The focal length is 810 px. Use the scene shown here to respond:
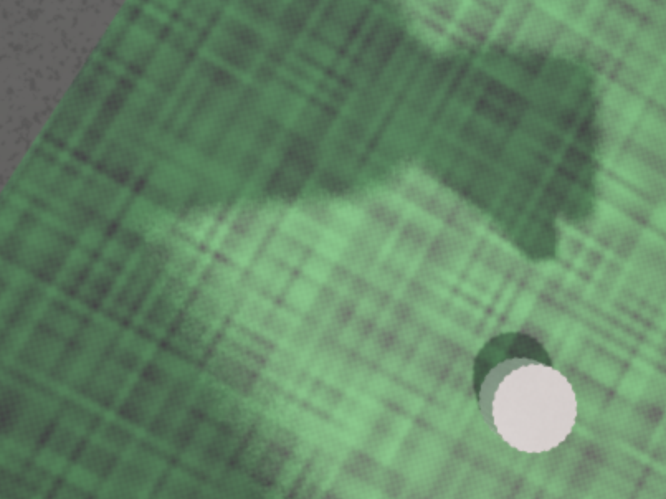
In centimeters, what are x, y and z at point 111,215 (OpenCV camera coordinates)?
(-4.8, -0.8, 18.0)

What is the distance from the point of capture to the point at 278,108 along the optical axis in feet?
0.601

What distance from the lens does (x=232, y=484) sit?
18.2 centimetres

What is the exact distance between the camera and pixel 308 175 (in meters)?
0.184

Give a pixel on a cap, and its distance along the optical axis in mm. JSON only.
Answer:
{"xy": [528, 403], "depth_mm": 176}

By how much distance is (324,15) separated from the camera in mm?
184

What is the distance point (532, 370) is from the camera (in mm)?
176

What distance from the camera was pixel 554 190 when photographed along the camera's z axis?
0.618ft

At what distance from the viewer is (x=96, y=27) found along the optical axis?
3.021 ft

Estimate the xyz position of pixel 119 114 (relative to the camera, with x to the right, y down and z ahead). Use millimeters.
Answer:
(-47, -30, 180)

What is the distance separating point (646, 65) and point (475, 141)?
1.86 inches

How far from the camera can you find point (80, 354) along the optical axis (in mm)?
180
